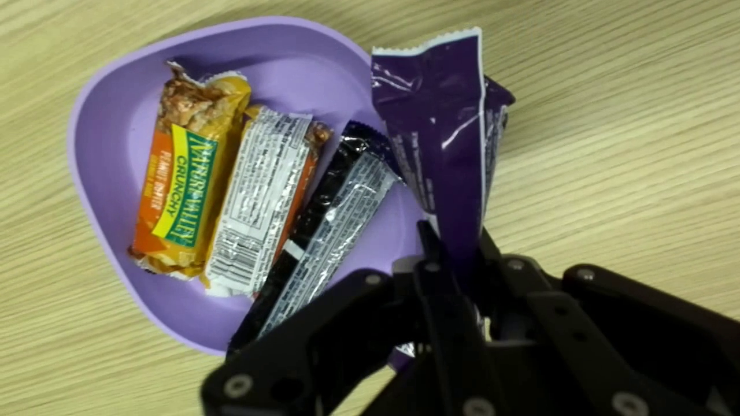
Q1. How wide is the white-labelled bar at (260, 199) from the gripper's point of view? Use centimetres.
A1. About 4 centimetres, judging by the image.

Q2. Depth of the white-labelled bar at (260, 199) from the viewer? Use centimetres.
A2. It's about 23 centimetres away.

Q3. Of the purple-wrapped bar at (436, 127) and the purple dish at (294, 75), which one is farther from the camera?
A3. My answer is the purple dish.

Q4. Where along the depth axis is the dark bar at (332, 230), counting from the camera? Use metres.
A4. Roughly 0.23 metres from the viewpoint.

